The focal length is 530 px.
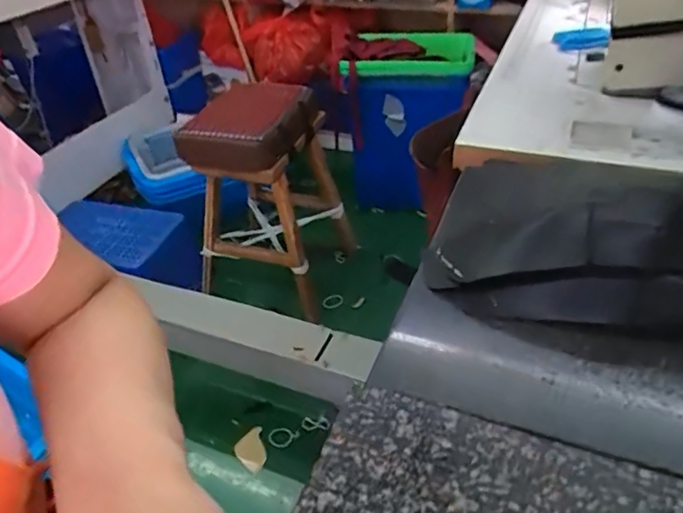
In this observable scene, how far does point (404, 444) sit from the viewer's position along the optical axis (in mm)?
326

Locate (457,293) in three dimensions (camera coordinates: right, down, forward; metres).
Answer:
(0.092, 0.029, 0.425)

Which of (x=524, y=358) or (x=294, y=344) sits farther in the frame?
(x=294, y=344)

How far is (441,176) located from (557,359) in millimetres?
484

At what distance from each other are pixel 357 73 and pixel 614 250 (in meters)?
1.418

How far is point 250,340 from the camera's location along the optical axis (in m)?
1.109

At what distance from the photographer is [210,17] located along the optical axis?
2.079m

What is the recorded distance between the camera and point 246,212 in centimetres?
163.7

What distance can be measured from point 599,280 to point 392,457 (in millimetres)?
193

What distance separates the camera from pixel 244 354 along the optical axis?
1131 millimetres

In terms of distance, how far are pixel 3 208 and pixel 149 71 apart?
1942 millimetres

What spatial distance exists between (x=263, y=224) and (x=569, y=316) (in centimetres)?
126.8

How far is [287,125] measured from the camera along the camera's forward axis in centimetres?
137.9

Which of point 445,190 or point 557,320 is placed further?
point 445,190

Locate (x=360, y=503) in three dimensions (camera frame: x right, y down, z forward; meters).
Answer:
(0.011, 0.137, 0.298)

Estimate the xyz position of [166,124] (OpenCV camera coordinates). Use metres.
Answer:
(-0.684, -0.516, 2.090)

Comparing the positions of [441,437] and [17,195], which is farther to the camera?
[441,437]

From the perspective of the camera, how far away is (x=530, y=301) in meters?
0.398

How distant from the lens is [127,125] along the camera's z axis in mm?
2083

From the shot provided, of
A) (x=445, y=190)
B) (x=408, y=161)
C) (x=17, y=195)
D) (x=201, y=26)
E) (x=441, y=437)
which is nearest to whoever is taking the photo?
(x=17, y=195)

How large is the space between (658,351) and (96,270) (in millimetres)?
385

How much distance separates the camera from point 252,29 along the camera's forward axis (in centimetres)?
209.9

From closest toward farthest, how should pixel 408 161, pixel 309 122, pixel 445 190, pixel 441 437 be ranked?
pixel 441 437 < pixel 445 190 < pixel 309 122 < pixel 408 161
